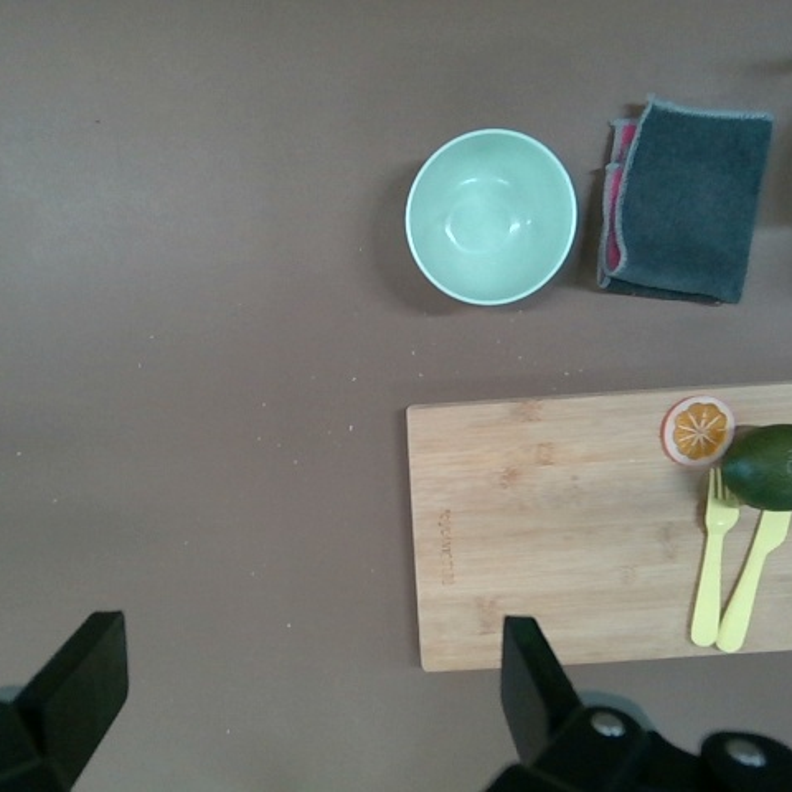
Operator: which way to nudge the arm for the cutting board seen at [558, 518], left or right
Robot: right
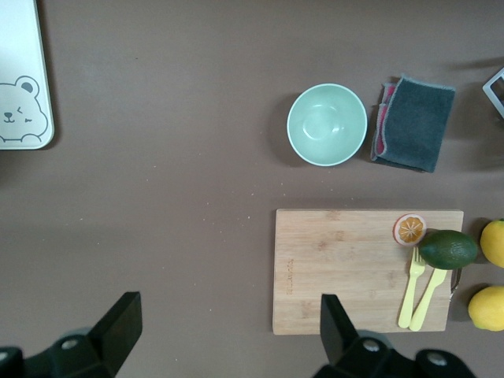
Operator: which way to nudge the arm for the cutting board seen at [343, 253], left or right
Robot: right
